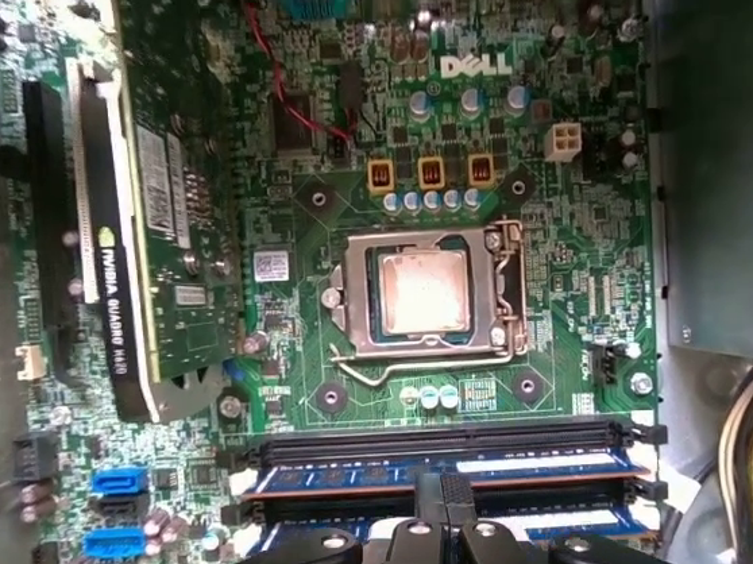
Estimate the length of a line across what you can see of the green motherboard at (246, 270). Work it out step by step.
Real span ≈ 24.4 cm
Opposite edges: (16, 283), (651, 248)
Apparent span = √((651 - 16)² + (283 - 248)²) = 636 px
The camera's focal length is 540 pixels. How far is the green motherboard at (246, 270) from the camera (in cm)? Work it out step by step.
Distance from the camera = focal length · real span / apparent span = 540 · 24.4 / 636 = 20.7 cm
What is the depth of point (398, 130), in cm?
19.9
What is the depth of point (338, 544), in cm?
11.1
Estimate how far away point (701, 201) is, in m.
0.18
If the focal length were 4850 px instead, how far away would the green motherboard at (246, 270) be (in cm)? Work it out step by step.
Distance from the camera = focal length · real span / apparent span = 4850 · 24.4 / 636 = 186.1 cm
